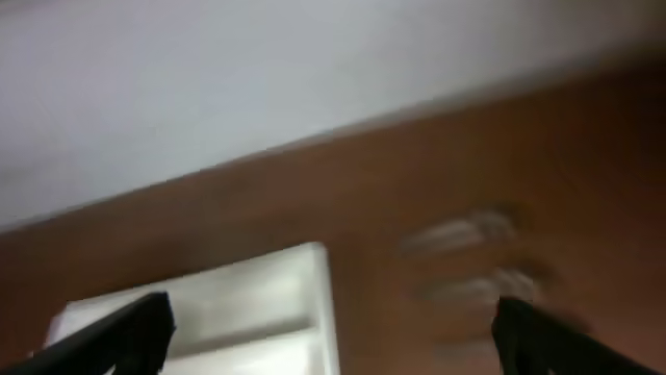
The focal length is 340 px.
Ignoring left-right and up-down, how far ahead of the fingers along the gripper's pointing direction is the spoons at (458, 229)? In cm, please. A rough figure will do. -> It's 36 centimeters.
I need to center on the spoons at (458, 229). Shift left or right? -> My answer: right.
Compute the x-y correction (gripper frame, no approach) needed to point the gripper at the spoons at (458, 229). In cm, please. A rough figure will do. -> Move the gripper 19 centimeters to the right and 19 centimeters down.
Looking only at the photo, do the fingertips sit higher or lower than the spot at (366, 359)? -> The fingertips are higher in the photo.
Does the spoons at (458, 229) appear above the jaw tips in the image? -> Yes.
